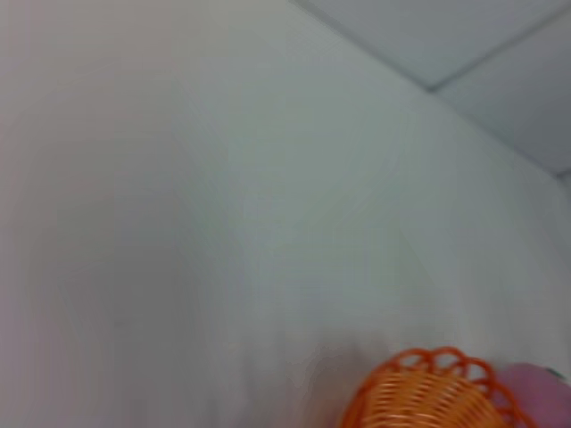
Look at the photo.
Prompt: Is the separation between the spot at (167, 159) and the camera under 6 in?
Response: Nope.

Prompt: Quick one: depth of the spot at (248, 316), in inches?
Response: Approximately 10.5 in.

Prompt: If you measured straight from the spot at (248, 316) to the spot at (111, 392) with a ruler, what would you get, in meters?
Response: Approximately 0.078 m.

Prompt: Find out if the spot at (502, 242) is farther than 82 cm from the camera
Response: Nope.

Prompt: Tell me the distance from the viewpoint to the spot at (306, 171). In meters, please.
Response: Approximately 0.344 m.

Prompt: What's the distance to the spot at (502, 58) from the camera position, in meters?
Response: Approximately 0.518 m.

